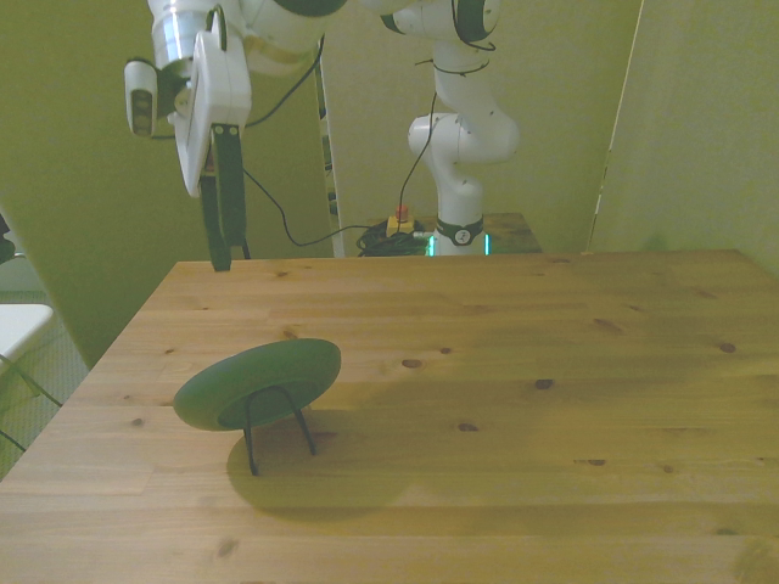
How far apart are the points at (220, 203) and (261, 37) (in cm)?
21.5
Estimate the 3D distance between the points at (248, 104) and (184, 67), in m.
0.11
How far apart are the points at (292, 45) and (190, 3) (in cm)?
10.6
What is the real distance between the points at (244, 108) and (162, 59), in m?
0.12
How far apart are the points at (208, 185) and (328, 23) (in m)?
0.21
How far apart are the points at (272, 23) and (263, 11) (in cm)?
1.3
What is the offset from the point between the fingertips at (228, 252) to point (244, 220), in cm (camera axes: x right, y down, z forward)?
2.6, -2.4, -3.6
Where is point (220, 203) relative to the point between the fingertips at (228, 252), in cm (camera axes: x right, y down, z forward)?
0.9, -3.7, -4.5
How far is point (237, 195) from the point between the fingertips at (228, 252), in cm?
6.3
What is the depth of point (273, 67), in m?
0.53
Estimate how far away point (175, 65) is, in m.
0.42
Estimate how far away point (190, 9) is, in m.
0.42
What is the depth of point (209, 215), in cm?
47.4
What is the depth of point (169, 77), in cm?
43.8
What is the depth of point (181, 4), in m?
0.42
